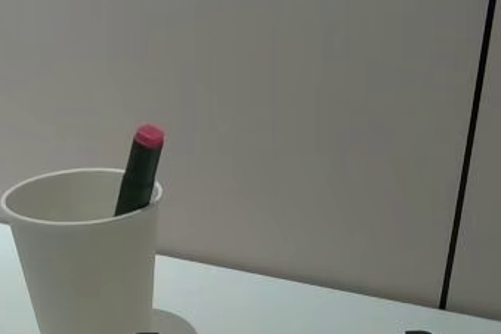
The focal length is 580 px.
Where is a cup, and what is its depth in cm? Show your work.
Position in the image: (86, 256)
Edges: (24, 271), (152, 282)
Span in pixels = sqrt((152 - 24)^2 + (282 - 271)^2) = 128 px
Real span: about 6.9 cm
Distance from the camera = focal length * real span / span in pixels = 580 * 6.9 / 128 = 31.3 cm
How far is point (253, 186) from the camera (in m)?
0.457
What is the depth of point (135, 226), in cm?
29.9
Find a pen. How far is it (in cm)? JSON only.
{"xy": [135, 192], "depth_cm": 29.9}
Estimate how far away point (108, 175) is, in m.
0.356
